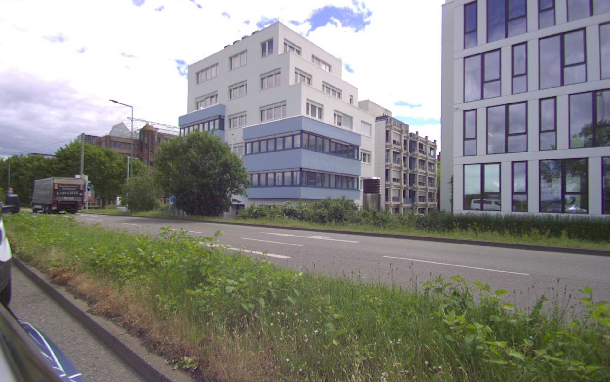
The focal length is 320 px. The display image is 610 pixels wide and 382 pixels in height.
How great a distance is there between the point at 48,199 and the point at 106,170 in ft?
135

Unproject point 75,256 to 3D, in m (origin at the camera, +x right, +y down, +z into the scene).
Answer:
(-4.31, 1.23, 6.07)

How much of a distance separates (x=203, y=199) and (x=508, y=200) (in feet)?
62.8

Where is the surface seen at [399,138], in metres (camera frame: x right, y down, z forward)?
(19.27, -9.66, 61.77)

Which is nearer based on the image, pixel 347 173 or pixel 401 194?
pixel 347 173

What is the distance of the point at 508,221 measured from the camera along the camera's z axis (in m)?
18.3

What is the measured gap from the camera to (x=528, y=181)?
1876cm

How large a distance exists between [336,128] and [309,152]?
5.90 metres

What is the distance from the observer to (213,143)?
21.0 m

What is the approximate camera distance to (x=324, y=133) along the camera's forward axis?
33.9 meters

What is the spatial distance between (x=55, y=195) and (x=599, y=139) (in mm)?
40267

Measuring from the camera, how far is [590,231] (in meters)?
16.0

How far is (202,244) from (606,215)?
20.1m

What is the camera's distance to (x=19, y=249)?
24.2 feet

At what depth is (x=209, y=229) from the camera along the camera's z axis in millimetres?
15622

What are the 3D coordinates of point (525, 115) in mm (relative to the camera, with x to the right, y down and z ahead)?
(13402, -4317, 18838)

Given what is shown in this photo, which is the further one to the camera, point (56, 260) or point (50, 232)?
point (50, 232)

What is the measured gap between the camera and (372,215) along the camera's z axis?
21.1m

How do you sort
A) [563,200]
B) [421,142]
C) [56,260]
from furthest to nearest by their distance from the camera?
1. [421,142]
2. [563,200]
3. [56,260]

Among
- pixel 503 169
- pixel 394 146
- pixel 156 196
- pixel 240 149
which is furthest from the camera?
pixel 394 146

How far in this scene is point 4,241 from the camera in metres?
4.28

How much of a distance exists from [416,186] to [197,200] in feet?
187

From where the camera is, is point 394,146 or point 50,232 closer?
point 50,232
